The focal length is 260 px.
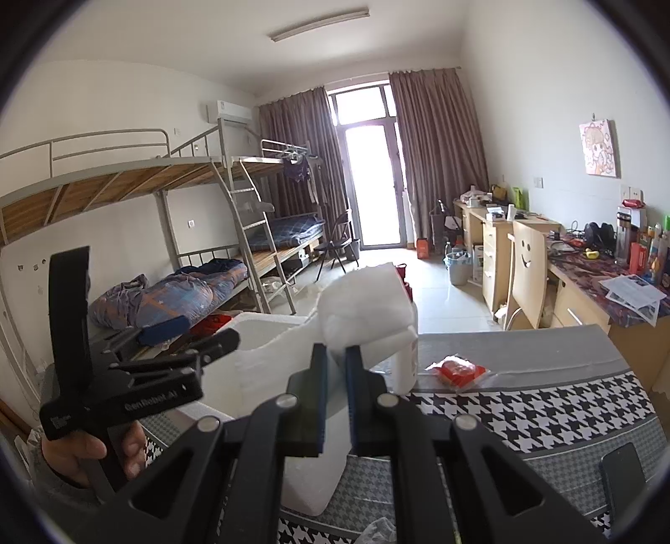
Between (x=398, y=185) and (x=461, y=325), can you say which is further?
(x=398, y=185)

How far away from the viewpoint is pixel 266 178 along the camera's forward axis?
3.862 meters

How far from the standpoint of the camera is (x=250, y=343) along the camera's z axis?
0.325 metres

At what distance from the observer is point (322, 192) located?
144.96 inches

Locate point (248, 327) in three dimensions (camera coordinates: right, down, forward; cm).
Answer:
(-11.4, 5.6, 32.2)

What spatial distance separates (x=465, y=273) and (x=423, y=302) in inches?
23.32

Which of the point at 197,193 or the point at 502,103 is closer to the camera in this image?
the point at 502,103

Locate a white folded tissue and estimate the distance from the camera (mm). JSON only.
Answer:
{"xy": [364, 305], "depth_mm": 125}

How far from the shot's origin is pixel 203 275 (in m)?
1.848

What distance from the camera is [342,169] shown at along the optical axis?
11.561ft

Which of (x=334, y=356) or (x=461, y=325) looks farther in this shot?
(x=461, y=325)

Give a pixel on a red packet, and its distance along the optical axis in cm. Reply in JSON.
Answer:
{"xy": [458, 370], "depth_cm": 35.2}

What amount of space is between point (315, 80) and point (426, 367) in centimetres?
428.2

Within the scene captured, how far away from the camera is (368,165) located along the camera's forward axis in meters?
3.570

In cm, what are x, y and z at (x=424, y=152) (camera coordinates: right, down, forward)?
(124.8, -186.1, 309.9)

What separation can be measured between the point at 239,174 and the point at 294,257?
1.250m

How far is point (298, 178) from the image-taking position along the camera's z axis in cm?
286.7

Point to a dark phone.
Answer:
(624, 473)

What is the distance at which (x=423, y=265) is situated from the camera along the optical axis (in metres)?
3.041

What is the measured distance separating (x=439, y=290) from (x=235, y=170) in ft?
7.692
